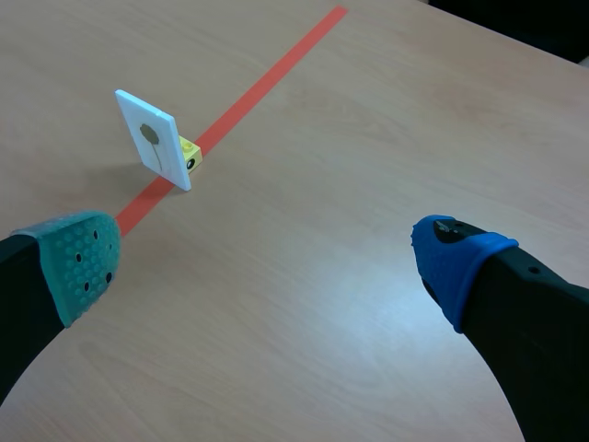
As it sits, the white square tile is 0.09 m tall.
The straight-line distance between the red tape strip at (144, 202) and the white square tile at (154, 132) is 0.08 m.
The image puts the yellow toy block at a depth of 0.34 m.
